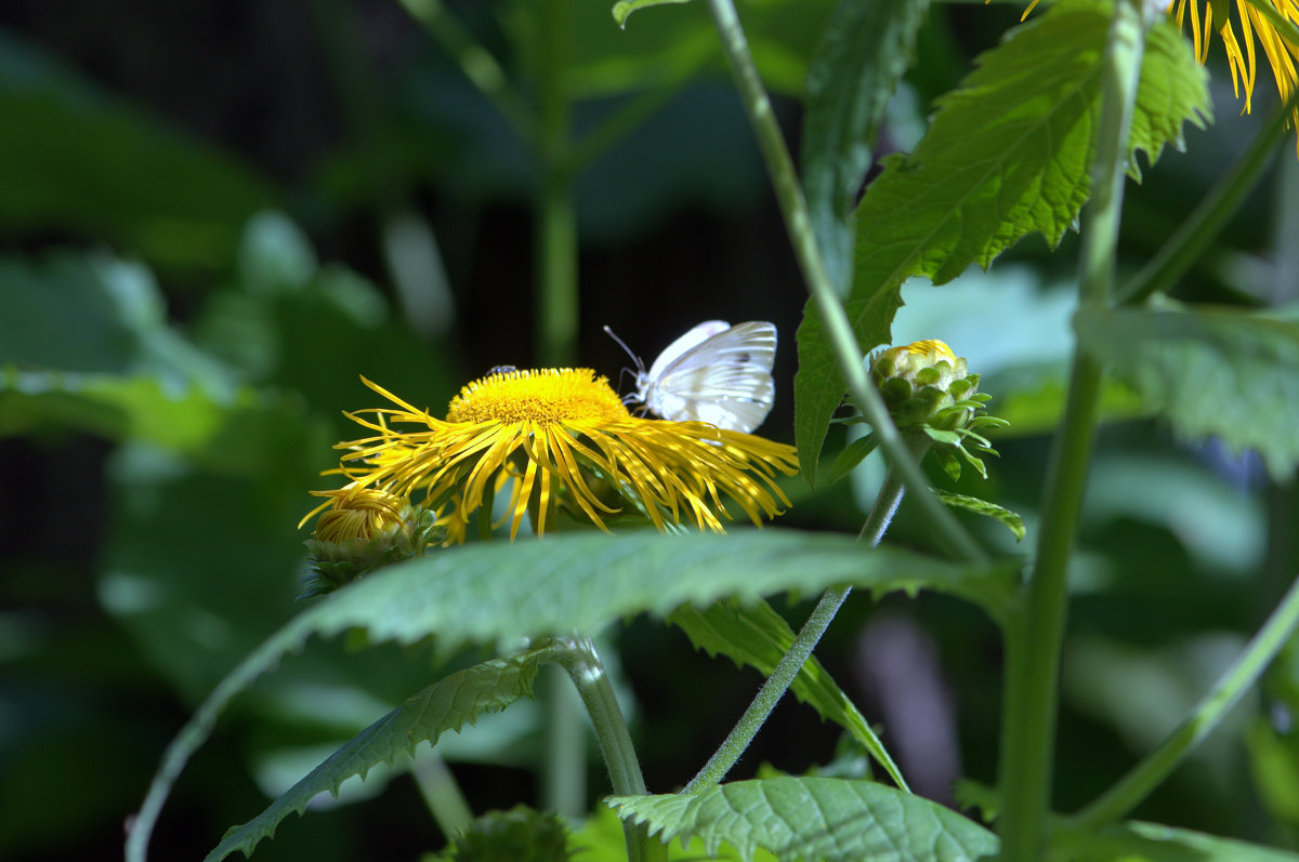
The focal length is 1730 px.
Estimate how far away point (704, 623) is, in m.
0.266
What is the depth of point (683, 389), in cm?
31.0
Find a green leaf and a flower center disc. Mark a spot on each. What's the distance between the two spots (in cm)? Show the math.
Green leaf: at (766, 650), depth ~ 26.4 cm
Flower center disc: at (538, 397), depth ~ 28.2 cm
Offset across the image ~ 5.3 cm
Depth offset = 28.2 - 26.4 = 1.8 cm
Straight-line distance = sqrt(offset across the image**2 + depth offset**2) = sqrt(5.3**2 + 1.8**2) = 5.6 cm
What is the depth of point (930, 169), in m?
0.242
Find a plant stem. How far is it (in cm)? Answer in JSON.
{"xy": [797, 649], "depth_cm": 24.3}
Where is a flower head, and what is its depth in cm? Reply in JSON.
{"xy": [560, 454], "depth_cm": 27.4}
